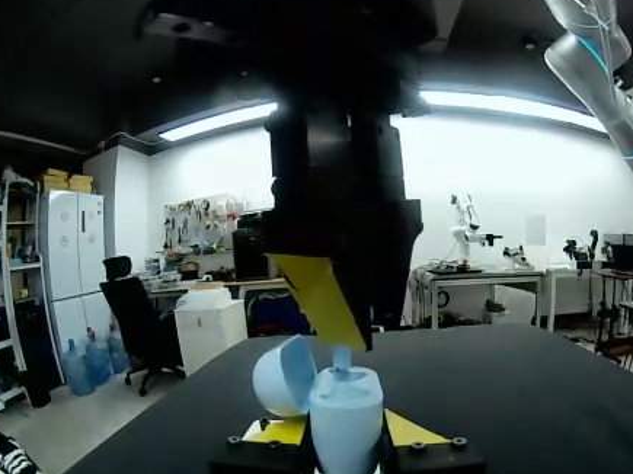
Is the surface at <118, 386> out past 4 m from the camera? No.
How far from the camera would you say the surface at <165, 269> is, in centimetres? 334.5 cm.
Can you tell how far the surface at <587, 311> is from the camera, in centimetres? 258.7 cm.
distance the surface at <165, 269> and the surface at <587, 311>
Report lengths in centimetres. 516.8 cm.
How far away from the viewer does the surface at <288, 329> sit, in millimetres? 2800 mm.
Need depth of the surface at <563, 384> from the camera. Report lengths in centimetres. 26.6 cm.
